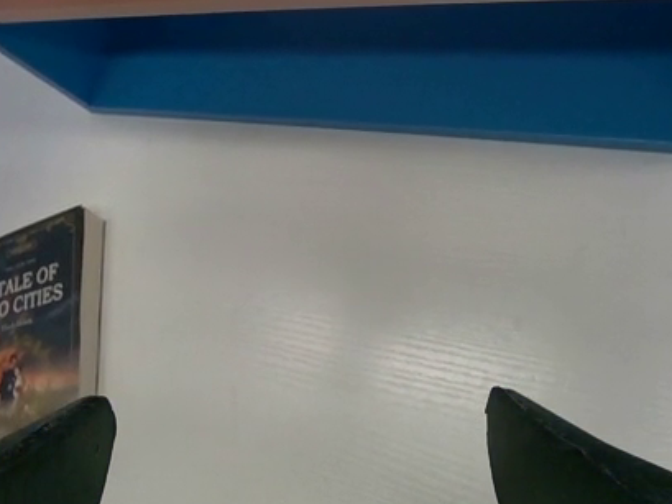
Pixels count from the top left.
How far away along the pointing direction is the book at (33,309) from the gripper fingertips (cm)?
26.8 centimeters
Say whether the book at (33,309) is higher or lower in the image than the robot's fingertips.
Higher
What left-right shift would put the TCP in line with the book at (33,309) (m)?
Left by 0.227 meters
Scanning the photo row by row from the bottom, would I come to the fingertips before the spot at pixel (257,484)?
No
